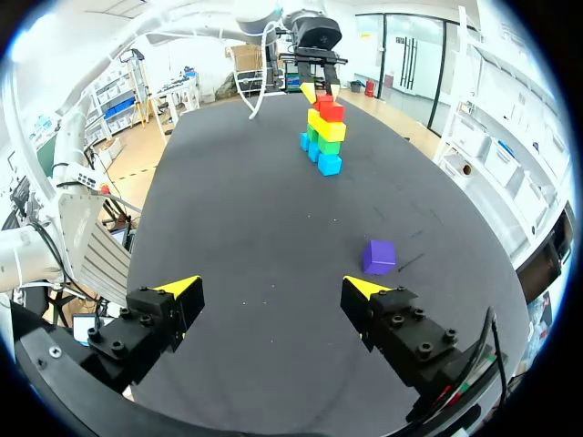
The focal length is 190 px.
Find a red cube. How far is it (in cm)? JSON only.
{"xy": [332, 113], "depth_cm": 27.3}
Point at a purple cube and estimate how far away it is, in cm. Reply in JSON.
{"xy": [379, 259], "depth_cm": 18.3}
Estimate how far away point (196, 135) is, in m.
0.483
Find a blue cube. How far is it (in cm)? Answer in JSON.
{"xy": [329, 163], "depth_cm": 31.4}
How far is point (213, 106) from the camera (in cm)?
66.1
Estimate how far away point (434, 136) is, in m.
2.164
